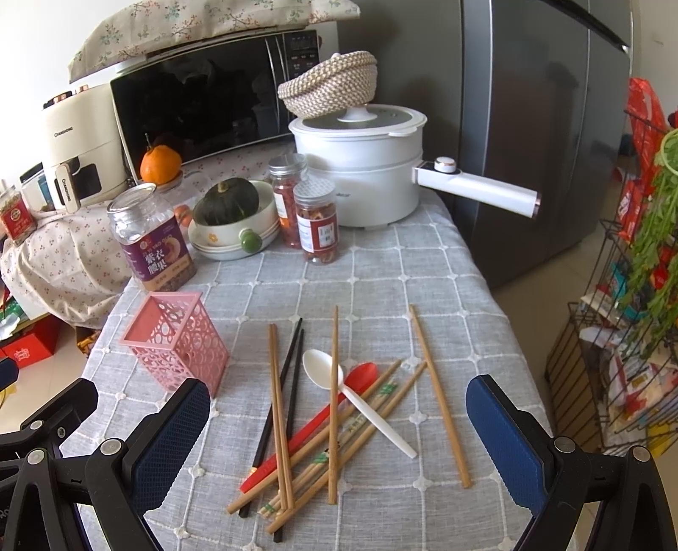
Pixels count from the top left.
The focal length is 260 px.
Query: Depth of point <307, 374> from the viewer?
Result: Estimated at 0.333 metres.
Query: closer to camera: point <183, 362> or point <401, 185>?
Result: That would be point <183, 362>.
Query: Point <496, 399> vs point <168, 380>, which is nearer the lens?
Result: Point <496, 399> is closer.
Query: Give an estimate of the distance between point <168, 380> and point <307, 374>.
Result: Just about 0.162 metres.
